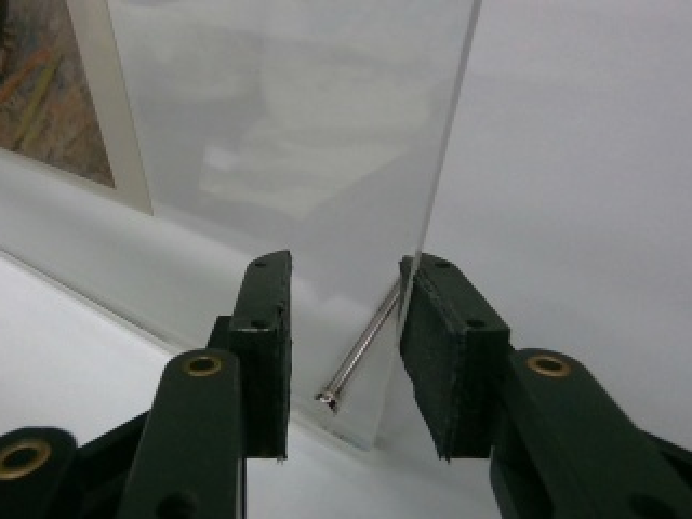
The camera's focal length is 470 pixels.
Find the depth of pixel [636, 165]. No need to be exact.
It's 20cm away.
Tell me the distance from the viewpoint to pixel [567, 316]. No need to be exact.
16cm or so.
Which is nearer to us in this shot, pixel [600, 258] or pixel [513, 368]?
Pixel [513, 368] sits closer.
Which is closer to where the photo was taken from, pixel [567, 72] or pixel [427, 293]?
It's pixel [427, 293].
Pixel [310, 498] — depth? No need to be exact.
Maybe 13cm.
